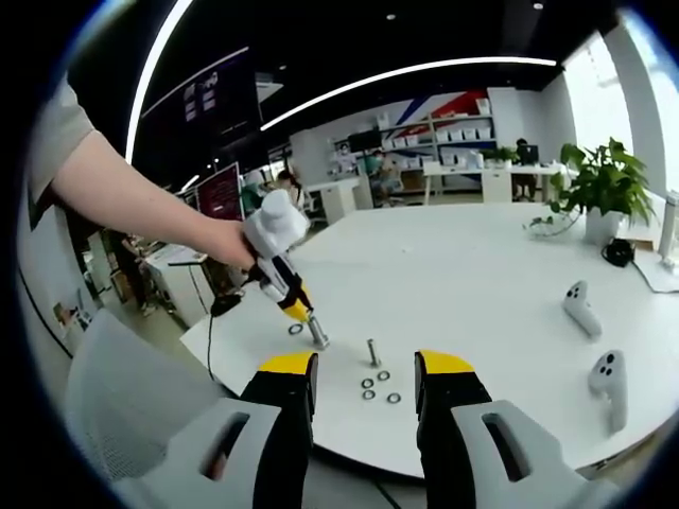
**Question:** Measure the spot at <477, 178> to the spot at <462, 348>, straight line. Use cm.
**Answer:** approximately 508 cm

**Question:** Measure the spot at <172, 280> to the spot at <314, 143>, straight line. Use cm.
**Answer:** approximately 558 cm

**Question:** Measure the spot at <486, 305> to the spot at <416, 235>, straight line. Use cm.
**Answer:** approximately 45 cm

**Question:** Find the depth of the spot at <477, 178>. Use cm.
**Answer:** approximately 431 cm

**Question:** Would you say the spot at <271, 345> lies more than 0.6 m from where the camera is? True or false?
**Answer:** false

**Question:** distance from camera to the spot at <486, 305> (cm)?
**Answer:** approximately 39 cm

